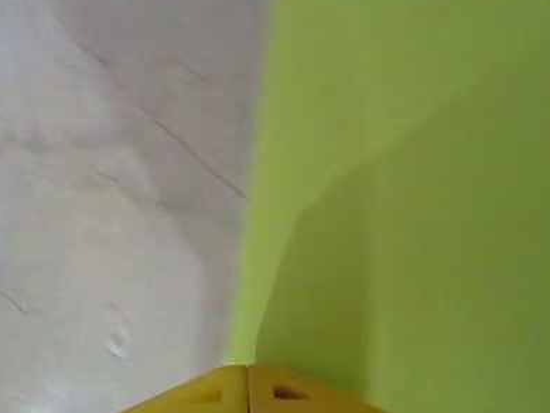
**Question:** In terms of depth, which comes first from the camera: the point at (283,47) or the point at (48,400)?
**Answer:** the point at (283,47)

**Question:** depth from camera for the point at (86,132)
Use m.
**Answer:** 0.110 m

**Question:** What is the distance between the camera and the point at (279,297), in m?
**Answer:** 0.093 m

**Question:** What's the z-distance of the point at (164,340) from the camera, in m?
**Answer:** 0.113 m

